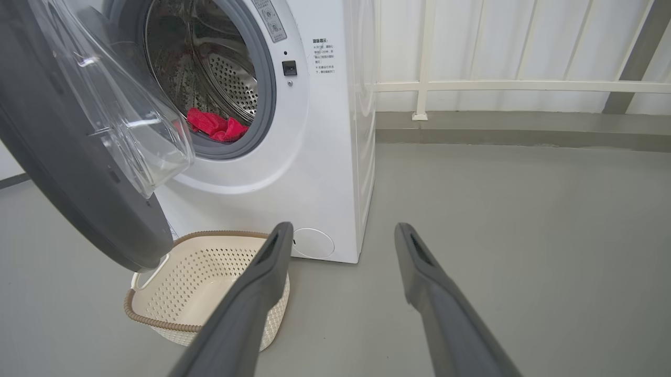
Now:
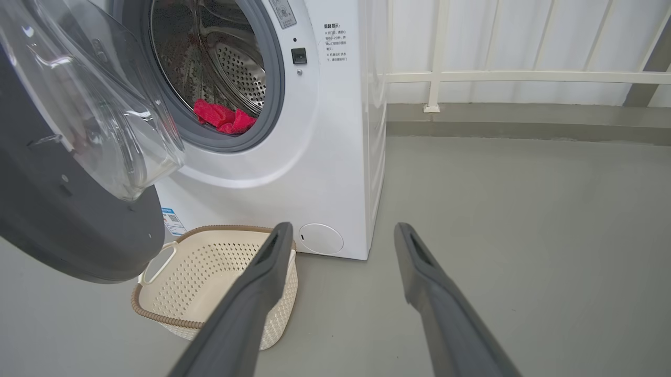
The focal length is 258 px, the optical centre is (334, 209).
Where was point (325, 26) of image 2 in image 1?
[313, 41]
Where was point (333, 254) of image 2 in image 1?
[325, 258]
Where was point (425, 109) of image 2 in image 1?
[414, 117]
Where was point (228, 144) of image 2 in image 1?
[221, 151]
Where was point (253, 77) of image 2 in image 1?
[246, 86]
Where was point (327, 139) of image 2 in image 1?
[317, 146]
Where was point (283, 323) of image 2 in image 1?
[275, 326]
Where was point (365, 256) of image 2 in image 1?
[355, 260]
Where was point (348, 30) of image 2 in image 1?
[335, 45]
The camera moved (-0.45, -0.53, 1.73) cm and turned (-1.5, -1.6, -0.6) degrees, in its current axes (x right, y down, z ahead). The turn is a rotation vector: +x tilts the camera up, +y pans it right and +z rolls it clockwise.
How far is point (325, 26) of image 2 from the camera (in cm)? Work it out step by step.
Match in image 1: (313, 41)
Lens distortion: small
With the camera's turn undone = (313, 41) rotated by (1.5, 1.6, 0.6) degrees = (322, 31)
Disparity in y = 31 - 26 = 5 px, too small to triangulate
Depth ≈ 34.7 cm
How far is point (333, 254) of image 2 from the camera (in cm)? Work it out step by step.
Match in image 1: (325, 258)
Lens distortion: small
With the camera's turn undone = (325, 258) rotated by (1.5, 1.6, 0.6) degrees = (332, 251)
Disparity in y = 251 - 254 = -3 px, too small to triangulate
Depth ≈ 65.1 cm
